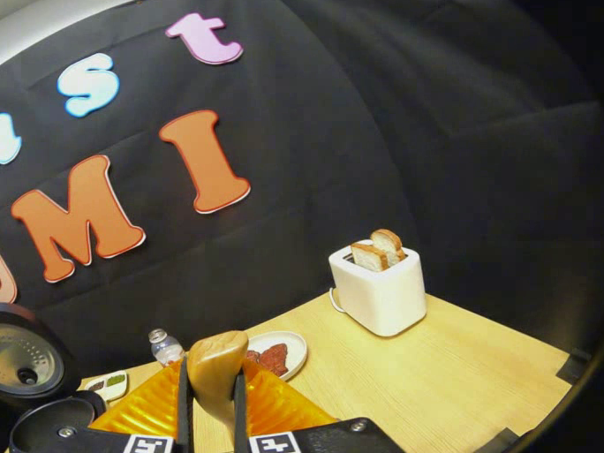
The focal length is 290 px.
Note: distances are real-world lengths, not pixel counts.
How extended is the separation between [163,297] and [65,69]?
878mm

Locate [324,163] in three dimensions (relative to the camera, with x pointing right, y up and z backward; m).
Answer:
(0.074, 0.205, -0.819)

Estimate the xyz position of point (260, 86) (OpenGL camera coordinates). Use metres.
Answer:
(-0.090, 0.466, -0.734)

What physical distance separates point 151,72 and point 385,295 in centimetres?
85.7

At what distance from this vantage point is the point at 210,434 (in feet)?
1.097

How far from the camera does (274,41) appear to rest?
0.738 metres

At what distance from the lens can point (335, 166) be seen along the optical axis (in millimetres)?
831

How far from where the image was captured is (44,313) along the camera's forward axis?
1.844 feet

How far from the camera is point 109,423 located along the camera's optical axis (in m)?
0.057

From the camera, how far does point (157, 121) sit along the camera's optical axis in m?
0.643

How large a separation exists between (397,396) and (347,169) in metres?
0.688

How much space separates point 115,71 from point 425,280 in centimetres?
127.0

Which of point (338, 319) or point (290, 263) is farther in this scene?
point (290, 263)

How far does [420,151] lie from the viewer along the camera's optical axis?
0.784 m

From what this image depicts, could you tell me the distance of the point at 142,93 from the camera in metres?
0.616

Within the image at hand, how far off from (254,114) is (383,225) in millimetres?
552

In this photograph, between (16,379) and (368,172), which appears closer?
(16,379)

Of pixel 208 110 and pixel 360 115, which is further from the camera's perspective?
pixel 360 115

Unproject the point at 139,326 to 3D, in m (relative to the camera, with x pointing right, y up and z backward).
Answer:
(-0.452, -0.339, -0.678)

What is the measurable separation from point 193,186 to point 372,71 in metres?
0.689

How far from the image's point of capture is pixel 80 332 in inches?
24.11
